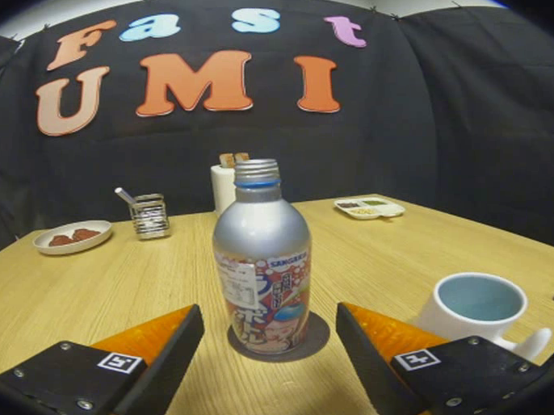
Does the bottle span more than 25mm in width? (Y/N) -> Y.
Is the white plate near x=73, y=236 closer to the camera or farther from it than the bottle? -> farther
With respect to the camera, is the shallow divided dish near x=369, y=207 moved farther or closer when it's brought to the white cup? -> closer
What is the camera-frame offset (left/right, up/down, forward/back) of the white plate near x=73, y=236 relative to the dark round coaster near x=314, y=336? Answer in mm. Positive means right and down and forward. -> (-448, -66, +273)
